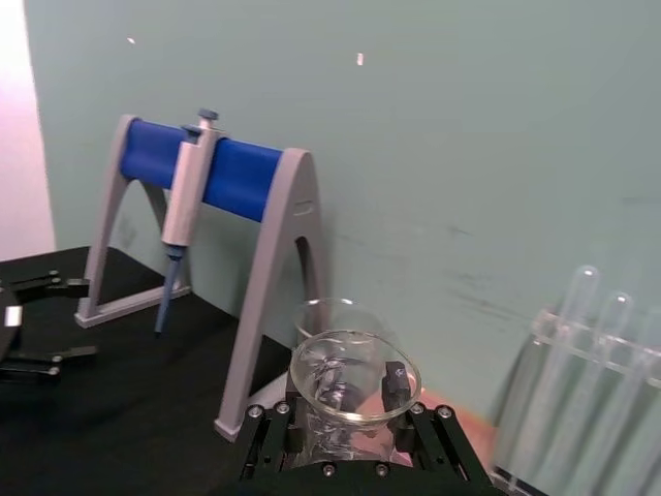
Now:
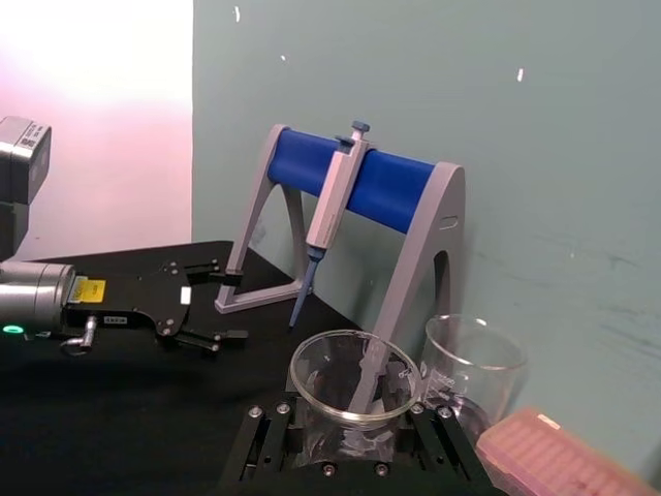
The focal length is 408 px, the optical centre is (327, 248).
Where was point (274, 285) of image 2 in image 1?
[145, 289]
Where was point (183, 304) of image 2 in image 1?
[9, 326]
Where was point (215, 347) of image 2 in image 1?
[54, 370]
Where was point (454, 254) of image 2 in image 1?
[315, 239]
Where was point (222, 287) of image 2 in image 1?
[81, 299]
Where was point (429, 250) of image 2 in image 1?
[286, 237]
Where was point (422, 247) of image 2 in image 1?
[278, 235]
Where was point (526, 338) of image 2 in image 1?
[390, 312]
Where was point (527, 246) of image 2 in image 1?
[382, 225]
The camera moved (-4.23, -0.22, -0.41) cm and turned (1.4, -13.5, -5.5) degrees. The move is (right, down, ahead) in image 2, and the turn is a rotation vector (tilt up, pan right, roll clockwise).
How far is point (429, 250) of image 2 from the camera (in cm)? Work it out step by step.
Same point in image 1: (286, 237)
Lens distortion: small
Corrected for the turn = (286, 237) rotated by (-1.4, 13.5, 5.5) degrees = (383, 248)
Parallax in x = 383 − 429 = -46 px
Pixels from centre = 383 − 327 = 56 px
Depth = (focal length × move right − pixels from centre × move ahead) ÷ parallax = (408 × (-4.23) − 56 × (-0.41)) ÷ (-46) = (-1725.84 − (-22.96)) ÷ (-46) = -1702.88 ÷ (-46) = 37.0 cm
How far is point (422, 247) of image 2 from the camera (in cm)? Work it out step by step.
Same point in image 1: (278, 235)
Lens distortion: small
Corrected for the turn = (278, 235) rotated by (-1.4, 13.5, 5.5) degrees = (375, 245)
Parallax in x = 375 − 422 = -47 px
Pixels from centre = 375 − 327 = 48 px
Depth = (focal length × move right − pixels from centre × move ahead) ÷ parallax = (408 × (-4.23) − 48 × (-0.41)) ÷ (-47) = (-1725.84 − (-19.68)) ÷ (-47) = -1706.16 ÷ (-47) = 36.3 cm
